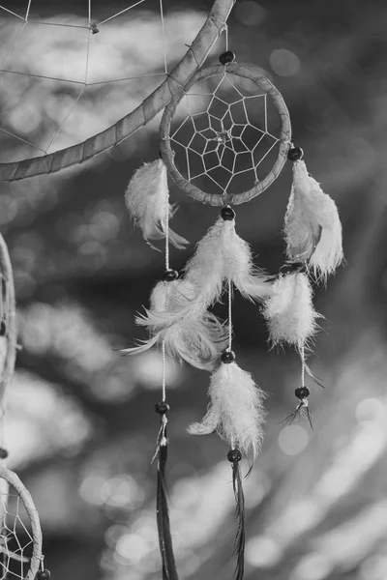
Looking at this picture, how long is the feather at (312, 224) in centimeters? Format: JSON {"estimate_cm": 5.4}
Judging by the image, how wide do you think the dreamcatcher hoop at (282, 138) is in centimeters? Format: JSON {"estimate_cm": 6.4}
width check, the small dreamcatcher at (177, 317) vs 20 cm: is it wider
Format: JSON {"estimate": false}
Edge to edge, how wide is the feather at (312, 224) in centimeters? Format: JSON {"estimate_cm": 2.5}
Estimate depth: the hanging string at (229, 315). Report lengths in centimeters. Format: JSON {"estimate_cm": 54.6}
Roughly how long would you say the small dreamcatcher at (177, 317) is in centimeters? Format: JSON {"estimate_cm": 24.2}
